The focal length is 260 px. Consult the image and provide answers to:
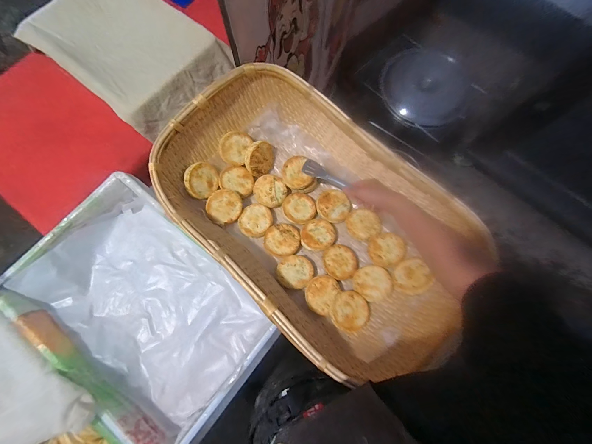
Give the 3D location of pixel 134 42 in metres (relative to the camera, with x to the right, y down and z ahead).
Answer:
(-0.621, -0.689, 1.014)

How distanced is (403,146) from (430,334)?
1137 millimetres

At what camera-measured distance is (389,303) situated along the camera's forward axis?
2.260 feet

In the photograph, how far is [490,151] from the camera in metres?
1.720

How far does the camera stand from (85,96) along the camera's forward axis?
3.389 feet

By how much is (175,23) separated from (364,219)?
1029 mm

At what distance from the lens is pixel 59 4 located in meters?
1.026

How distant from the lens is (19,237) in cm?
156.0

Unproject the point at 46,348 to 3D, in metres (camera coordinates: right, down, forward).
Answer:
(-0.567, 0.287, 0.600)

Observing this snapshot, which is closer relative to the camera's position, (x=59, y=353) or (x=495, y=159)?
(x=59, y=353)

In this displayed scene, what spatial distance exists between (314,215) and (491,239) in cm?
42.8

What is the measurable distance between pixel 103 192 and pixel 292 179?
51.6 centimetres

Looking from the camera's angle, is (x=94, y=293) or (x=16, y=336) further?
(x=94, y=293)

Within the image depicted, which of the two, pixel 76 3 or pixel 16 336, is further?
pixel 76 3

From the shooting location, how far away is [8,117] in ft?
3.229

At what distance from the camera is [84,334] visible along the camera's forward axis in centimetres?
68.6

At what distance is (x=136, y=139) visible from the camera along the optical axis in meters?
1.045

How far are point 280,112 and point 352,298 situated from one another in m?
0.573

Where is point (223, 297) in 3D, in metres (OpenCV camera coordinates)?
(-0.199, 0.207, 0.727)

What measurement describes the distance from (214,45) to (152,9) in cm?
33.1

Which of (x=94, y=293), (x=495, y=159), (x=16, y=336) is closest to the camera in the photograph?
(x=16, y=336)

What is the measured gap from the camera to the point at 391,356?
57.6 centimetres

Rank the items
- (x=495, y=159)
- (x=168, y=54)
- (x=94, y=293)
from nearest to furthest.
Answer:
1. (x=94, y=293)
2. (x=168, y=54)
3. (x=495, y=159)
